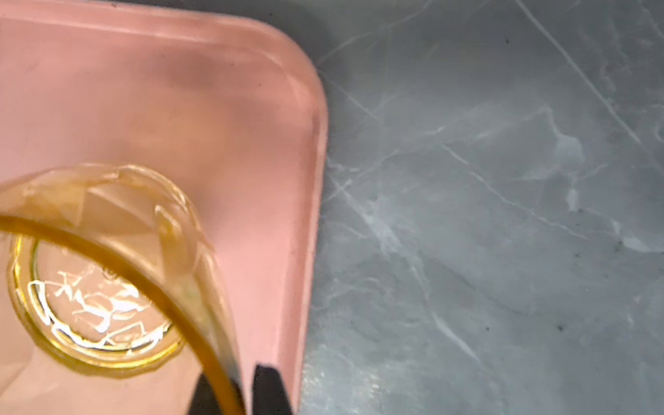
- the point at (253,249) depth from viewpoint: 20.9 cm
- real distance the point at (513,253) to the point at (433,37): 8.2 cm
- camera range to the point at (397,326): 22.6 cm
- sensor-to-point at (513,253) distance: 22.6 cm
